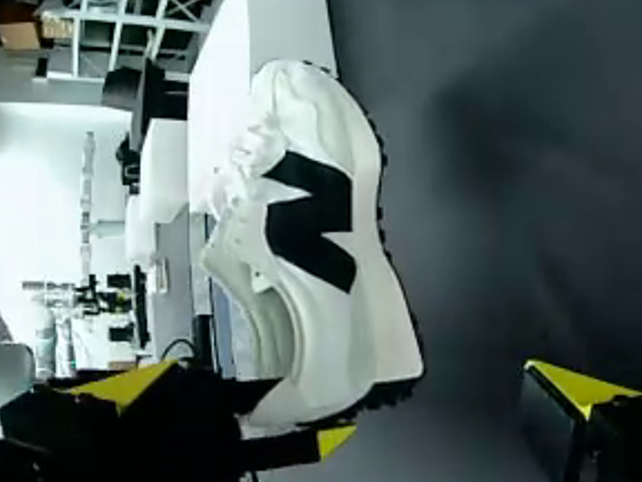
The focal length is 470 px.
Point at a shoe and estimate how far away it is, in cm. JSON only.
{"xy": [293, 253], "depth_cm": 29.4}
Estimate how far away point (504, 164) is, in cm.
40.6
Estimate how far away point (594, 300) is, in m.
0.321
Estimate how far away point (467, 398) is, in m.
0.430
